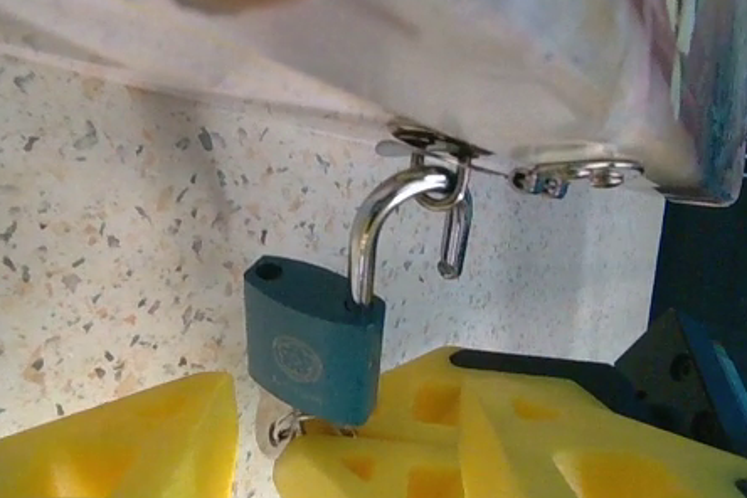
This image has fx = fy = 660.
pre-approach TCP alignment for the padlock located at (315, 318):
0.5cm to the left, then 0.4cm up
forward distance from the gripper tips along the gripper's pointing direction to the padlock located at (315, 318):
1.4cm
